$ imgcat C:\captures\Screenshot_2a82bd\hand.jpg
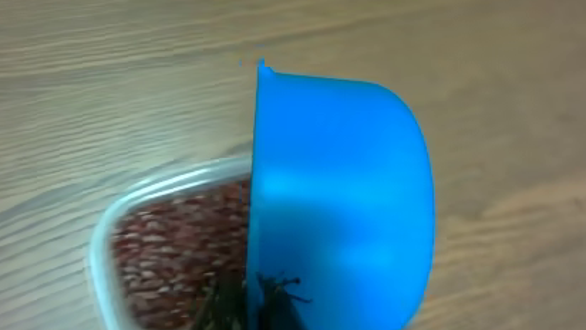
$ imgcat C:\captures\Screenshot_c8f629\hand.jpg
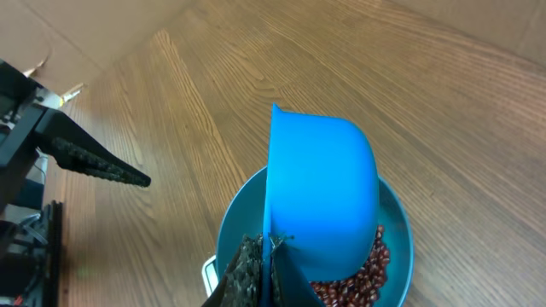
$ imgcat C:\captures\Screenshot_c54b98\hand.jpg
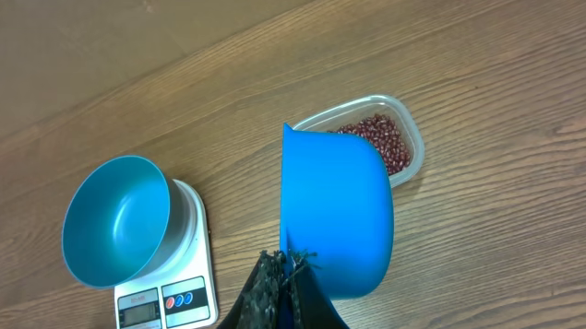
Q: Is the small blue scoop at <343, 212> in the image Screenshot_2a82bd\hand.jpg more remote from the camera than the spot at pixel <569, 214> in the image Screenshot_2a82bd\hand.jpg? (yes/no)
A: no
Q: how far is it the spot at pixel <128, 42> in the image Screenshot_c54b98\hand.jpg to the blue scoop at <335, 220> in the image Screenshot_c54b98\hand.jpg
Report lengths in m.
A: 0.596 m
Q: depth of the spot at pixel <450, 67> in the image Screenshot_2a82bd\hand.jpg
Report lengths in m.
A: 0.459 m
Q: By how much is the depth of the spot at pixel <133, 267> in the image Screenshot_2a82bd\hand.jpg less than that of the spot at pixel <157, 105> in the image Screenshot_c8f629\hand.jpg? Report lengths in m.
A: 0.304 m
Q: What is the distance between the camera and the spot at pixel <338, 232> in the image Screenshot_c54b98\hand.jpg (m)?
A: 0.096 m
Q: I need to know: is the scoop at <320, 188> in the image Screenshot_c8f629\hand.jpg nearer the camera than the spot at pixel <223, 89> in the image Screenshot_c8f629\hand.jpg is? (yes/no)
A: yes
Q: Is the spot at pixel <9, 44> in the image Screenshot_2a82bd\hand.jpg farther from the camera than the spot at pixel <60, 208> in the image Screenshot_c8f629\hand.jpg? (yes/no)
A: no
